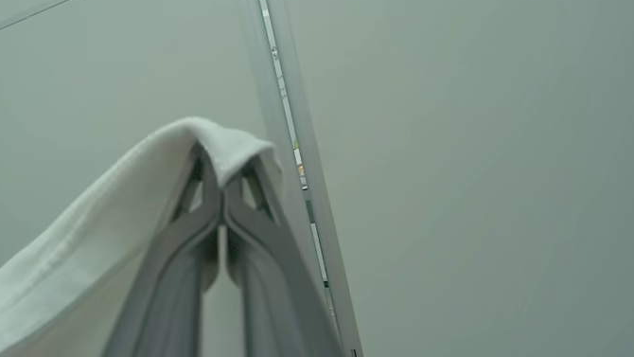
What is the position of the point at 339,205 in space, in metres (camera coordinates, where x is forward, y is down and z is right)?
(0.763, 0.041, 0.032)

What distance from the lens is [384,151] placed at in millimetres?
742

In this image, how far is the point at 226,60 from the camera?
0.76m

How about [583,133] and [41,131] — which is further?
[41,131]

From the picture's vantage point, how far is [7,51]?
0.81m

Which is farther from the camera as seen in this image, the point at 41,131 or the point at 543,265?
the point at 41,131

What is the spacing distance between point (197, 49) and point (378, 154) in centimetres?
34.3

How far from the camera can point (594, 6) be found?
67.2 cm

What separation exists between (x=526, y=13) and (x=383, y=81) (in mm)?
207

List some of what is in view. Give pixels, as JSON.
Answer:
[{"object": "garment", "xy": [76, 276]}]

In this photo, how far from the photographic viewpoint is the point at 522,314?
732 millimetres

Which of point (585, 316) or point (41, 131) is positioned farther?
point (41, 131)

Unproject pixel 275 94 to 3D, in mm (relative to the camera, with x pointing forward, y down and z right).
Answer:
(750, -135, -64)

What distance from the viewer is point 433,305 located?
0.75 meters

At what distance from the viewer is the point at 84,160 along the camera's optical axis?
815 millimetres

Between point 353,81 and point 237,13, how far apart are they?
222mm

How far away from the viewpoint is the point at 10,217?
2.811 feet

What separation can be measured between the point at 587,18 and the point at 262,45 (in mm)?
443
